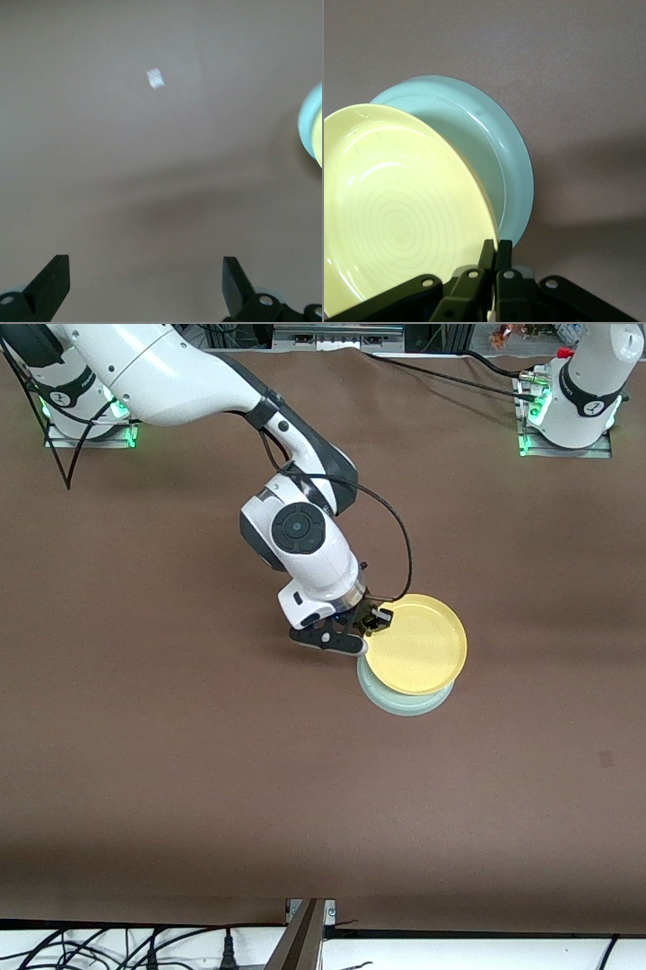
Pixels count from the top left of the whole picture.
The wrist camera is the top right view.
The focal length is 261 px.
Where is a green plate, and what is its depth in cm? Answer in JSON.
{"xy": [496, 154], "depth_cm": 20.4}
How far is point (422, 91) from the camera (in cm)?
21.7
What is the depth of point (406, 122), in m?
0.17
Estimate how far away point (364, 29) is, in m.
0.23
